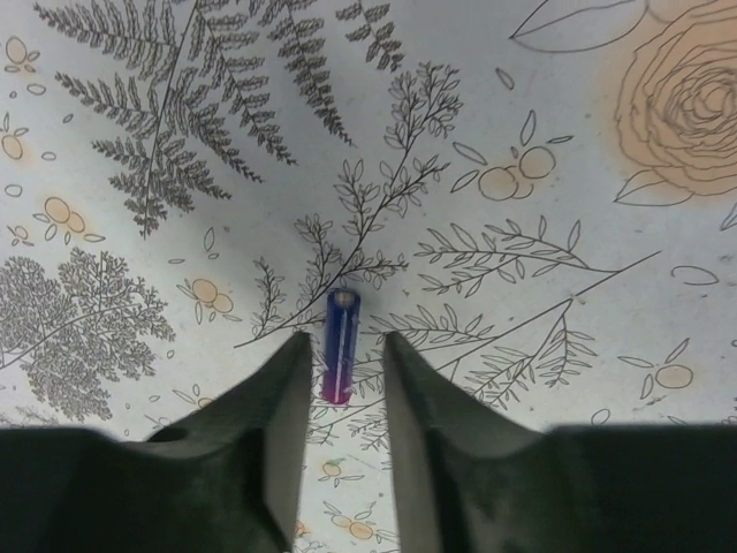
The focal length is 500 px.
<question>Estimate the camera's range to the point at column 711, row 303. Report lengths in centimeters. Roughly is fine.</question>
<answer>13 cm</answer>
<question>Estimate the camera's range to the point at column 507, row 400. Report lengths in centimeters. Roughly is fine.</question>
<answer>16 cm</answer>
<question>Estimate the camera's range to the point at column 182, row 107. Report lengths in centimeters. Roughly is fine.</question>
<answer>14 cm</answer>
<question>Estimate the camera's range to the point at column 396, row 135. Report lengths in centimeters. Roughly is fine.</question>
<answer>13 cm</answer>
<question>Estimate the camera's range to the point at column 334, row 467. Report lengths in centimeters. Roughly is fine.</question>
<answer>21 cm</answer>
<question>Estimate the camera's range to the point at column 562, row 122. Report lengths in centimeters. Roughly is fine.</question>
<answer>12 cm</answer>
